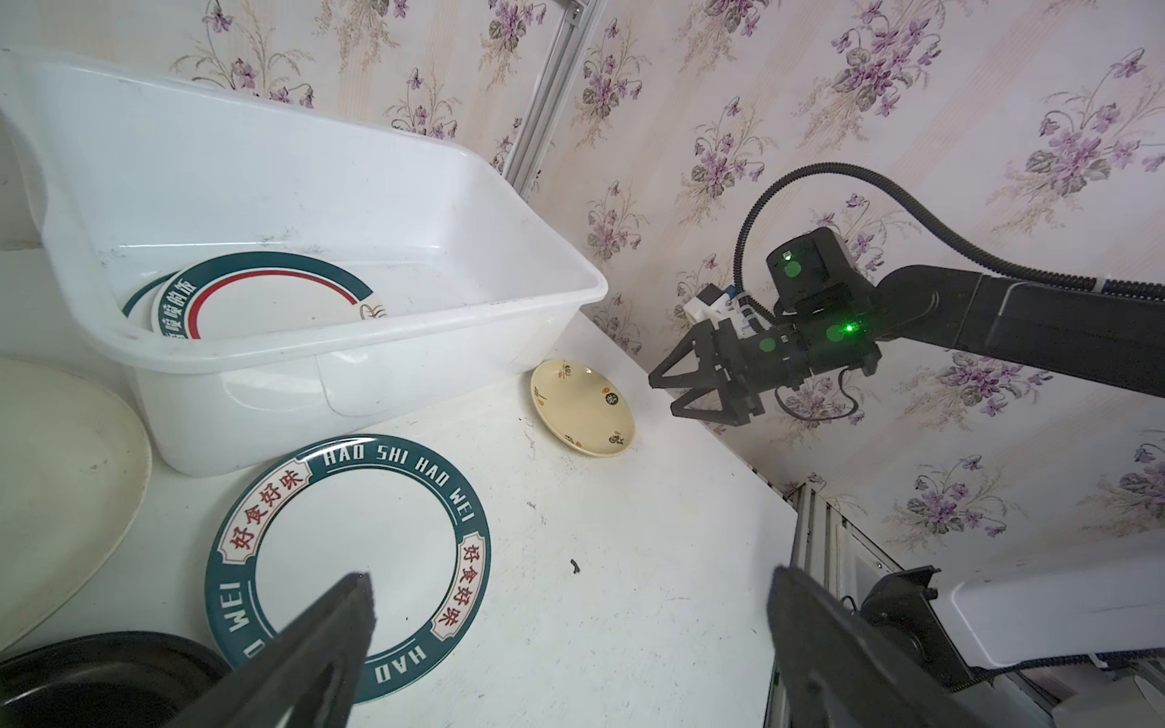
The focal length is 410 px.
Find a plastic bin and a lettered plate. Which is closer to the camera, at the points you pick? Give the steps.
Plastic bin: pixel (172, 173), depth ≈ 37.6 cm
Lettered plate: pixel (361, 504), depth ≈ 32.4 cm
Depths: 32.4 < 37.6
Closer to the camera: lettered plate
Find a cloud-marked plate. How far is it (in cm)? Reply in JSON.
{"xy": [261, 292], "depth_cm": 40.4}
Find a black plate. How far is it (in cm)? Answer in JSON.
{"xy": [119, 678], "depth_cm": 20.3}
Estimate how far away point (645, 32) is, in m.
0.64
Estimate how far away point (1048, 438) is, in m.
0.53
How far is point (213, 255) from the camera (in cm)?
42.2
